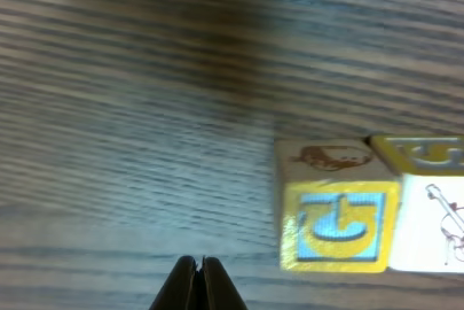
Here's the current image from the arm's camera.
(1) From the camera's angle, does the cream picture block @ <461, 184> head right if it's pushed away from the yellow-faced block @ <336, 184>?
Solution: Yes
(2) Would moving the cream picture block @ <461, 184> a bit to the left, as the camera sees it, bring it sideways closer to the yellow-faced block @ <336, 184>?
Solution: Yes
